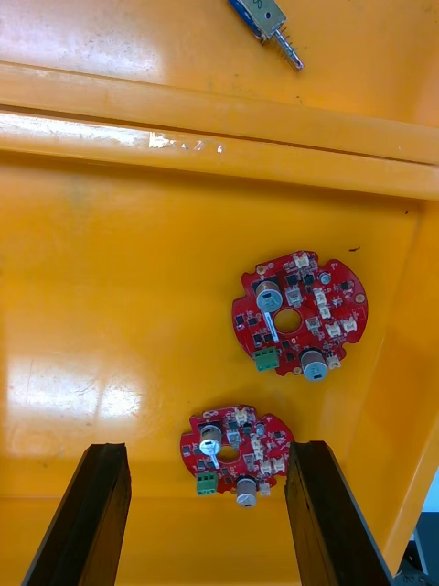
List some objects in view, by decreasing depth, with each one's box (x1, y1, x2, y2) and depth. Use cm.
1. red circuit board: [180, 406, 294, 493], 26.9 cm
2. red circuit board: [232, 251, 368, 375], 24.0 cm

